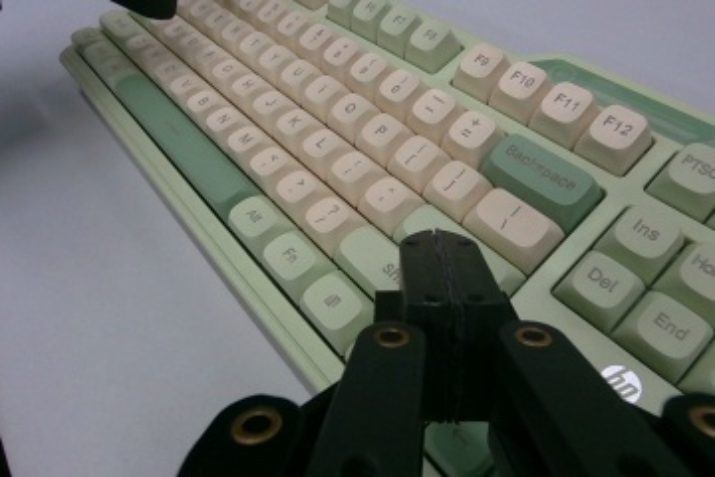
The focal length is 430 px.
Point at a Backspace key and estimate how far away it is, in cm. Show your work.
Position in the image: (541, 179)
Edges: (493, 147), (589, 211)
Apparent size = √((589 − 493)² + (211 − 147)²) = 115 px
Actual size ≈ 3.7 cm
Depth = focal length × actual size ÷ apparent size = 430 × 3.7 ÷ 115 = 13.8 cm
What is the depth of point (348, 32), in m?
0.204
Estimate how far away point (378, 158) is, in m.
0.161
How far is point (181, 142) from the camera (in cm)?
18.3
